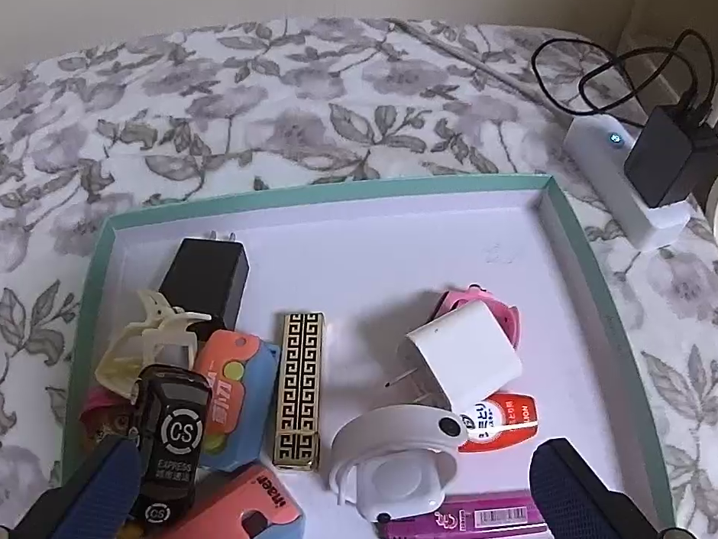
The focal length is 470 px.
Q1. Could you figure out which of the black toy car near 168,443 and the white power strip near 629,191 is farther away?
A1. I think the white power strip.

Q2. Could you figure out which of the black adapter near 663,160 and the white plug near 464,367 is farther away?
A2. I think the black adapter.

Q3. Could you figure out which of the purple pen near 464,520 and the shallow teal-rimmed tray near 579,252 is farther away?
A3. I think the shallow teal-rimmed tray.

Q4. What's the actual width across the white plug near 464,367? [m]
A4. roughly 0.05 metres

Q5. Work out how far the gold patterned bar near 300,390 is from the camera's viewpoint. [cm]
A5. The camera is 22 centimetres from the gold patterned bar near 300,390.

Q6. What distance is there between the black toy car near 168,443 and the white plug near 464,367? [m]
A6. It comes to 0.13 metres.

